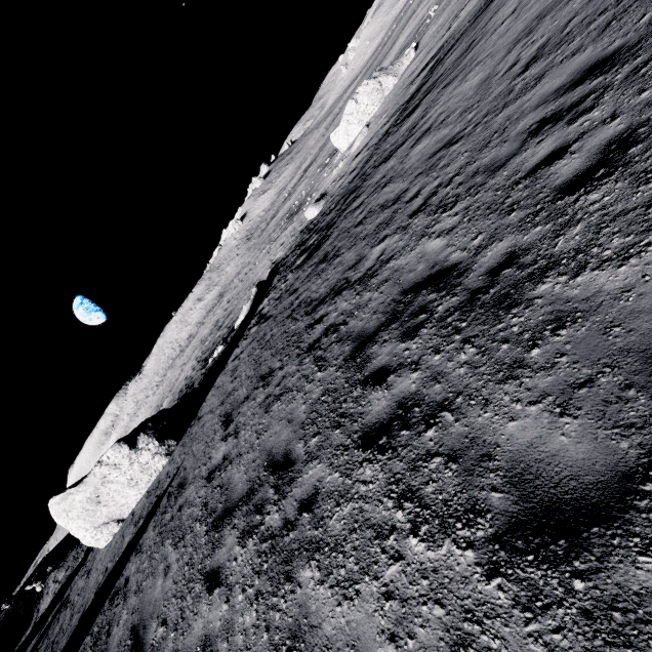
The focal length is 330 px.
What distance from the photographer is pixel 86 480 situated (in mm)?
12661

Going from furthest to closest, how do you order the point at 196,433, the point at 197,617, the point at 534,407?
1. the point at 196,433
2. the point at 197,617
3. the point at 534,407

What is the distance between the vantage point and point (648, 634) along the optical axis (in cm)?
167

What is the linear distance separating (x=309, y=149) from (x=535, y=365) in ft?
271

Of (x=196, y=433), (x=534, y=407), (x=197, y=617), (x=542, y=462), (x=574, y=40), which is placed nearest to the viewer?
(x=542, y=462)

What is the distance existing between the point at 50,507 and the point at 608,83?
63.1 ft

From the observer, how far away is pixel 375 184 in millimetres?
13303

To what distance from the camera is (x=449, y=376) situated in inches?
152

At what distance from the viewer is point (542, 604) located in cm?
204

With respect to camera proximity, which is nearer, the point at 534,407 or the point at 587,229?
the point at 534,407

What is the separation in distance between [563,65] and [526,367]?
6.72 m

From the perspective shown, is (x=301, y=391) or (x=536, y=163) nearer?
(x=536, y=163)

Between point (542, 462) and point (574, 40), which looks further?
point (574, 40)

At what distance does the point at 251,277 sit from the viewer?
38305 mm

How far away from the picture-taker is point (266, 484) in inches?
225

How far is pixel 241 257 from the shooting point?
222ft

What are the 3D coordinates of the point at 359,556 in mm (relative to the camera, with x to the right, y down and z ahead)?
(335, 2327, 3320)

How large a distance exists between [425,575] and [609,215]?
3933 millimetres

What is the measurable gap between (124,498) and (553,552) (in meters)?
15.6

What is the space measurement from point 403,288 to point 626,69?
433 cm

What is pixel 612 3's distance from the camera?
20.0ft

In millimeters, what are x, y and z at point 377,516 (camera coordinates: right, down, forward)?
(540, 1989, 3435)

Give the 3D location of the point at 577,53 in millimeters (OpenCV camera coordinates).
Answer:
(4632, -5016, 6044)
